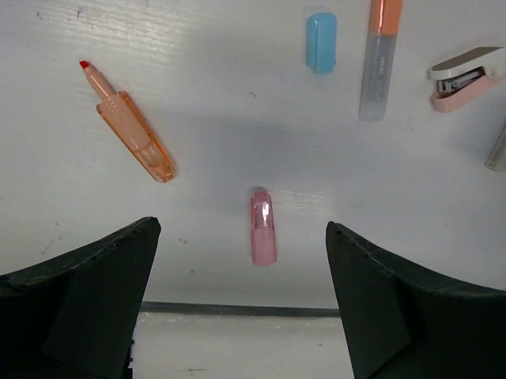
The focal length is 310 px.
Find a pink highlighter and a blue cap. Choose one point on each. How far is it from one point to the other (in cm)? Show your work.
Pink highlighter: at (264, 252), depth ~ 32.8 cm
Blue cap: at (322, 24), depth ~ 24.5 cm
Difference in the image plane ~ 20.2 cm
Depth difference = 32.8 - 24.5 = 8.3 cm
Straight-line distance = sqrt(difference in the image plane**2 + depth difference**2) = sqrt(20.2**2 + 8.3**2) = 21.8 cm
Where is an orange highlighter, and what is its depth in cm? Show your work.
Pixel: (118, 110)
Opposite edges: (113, 130), (138, 109)
Size in the image = sqrt((138 - 113)**2 + (130 - 109)**2) = 33 px
True size ~ 2.7 cm
Distance = focal length * true size / size in the image = 310 * 2.7 / 33 = 25.4 cm
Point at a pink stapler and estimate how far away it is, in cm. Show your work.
Pixel: (470, 74)
Opposite edges: (460, 55), (477, 96)
Size in the image = sqrt((477 - 460)**2 + (96 - 55)**2) = 44 px
True size ~ 4.0 cm
Distance = focal length * true size / size in the image = 310 * 4.0 / 44 = 28.2 cm
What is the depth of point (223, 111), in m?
0.274
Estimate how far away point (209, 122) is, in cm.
27.5
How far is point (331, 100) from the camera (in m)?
0.286
